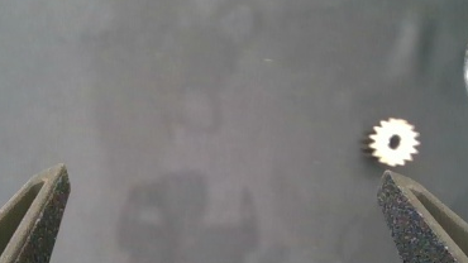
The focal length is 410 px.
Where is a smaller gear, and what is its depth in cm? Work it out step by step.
Location: (394, 142)
Endpoints: (373, 128), (412, 154)
Span in pixels = √((412 - 373)² + (154 - 128)²) = 47 px
True span ≈ 4.3 cm
Depth = focal length × true span / span in pixels = 410 × 4.3 / 47 = 37.5 cm
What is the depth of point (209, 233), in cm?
39.8
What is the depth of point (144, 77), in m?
0.386
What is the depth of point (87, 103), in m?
0.386
